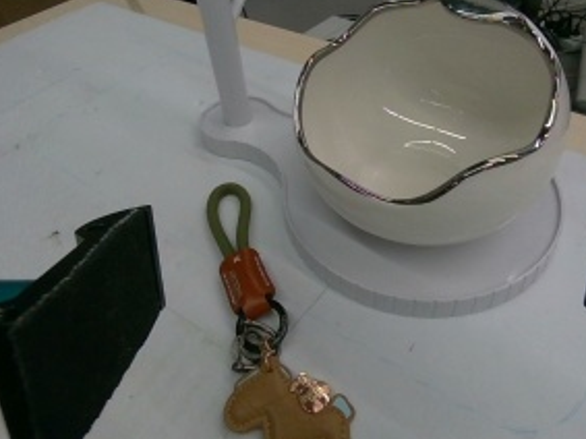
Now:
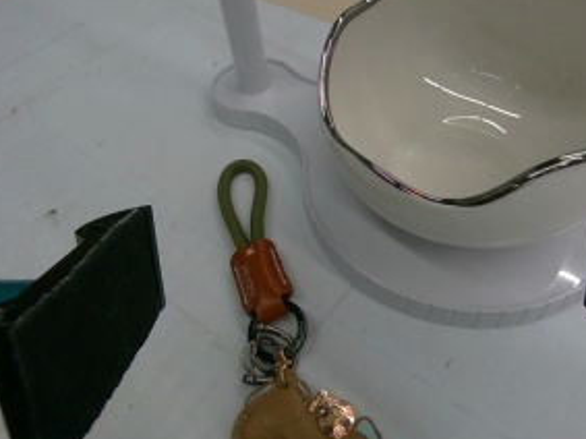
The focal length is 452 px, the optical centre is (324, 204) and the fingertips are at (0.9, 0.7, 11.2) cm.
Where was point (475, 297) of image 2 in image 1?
[432, 289]
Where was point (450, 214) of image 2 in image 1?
[403, 213]
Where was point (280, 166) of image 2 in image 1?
[262, 188]
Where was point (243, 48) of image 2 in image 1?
[228, 86]
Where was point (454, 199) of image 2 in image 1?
[405, 199]
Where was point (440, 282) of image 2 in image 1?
[402, 278]
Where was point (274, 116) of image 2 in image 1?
[256, 145]
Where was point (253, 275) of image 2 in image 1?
[240, 279]
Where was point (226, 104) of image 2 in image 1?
[213, 136]
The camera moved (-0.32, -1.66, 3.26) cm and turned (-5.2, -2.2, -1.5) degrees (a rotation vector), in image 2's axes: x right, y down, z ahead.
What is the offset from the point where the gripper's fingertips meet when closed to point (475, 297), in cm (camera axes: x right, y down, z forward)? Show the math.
Match in image 1: (432, 289)
Lens distortion: small
Without the rotation = (432, 289) rotated by (5.2, 2.2, 1.5) degrees = (447, 251)
Parallax in y = 251 - 297 = -46 px
Pixels from centre = 251 - 204 = 47 px
Depth = (focal length · move down - pixels from centre · move ahead) / parallax = (452 · (-1.66) - 47 · 3.26) / (-46) = (-750.32 - 153.22) / (-46) = -903.54 / (-46) = 19.6 cm
Right of the camera = (x - centre x) · depth / focal length = (475 - 324) · 19.6 / 452 = 6.5 cm
Down from the camera = (y - centre y) · depth / focal length = (297 - 204) · 19.6 / 452 = 4.0 cm
Offset = (right, down, depth) - fingertips = (6.5, 4.0, 19.6) - (0.9, 0.7, 11.2) = (5.6, 3.3, 8.4) cm
Would closing now pinch that exact spot? no
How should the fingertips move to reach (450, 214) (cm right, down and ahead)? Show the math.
Match in image 1: (403, 213)
Lens distortion: small
Without the rotation = (403, 213) rotated by (5.2, 2.2, 1.5) degrees = (421, 174)
Parallax in y = 174 - 214 = -40 px
Pixels from centre = 174 - 204 = -30 px
Depth = (focal length · move down - pixels from centre · move ahead) / parallax = (452 · (-1.66) - (-30) · 3.26) / (-40) = (-750.32 - (-97.8)) / (-40) = -652.52 / (-40) = 16.3 cm
Right of the camera = (x - centre x) · depth / focal length = (450 - 324) · 16.3 / 452 = 4.5 cm
Down from the camera = (y - centre y) · depth / focal length = (214 - 204) · 16.3 / 452 = 0.4 cm
Offset = (right, down, depth) - fingertips = (4.5, 0.4, 16.3) - (0.9, 0.7, 11.2) = (3.6, -0.3, 5.1) cm
Would closing now pinch that exact spot? no
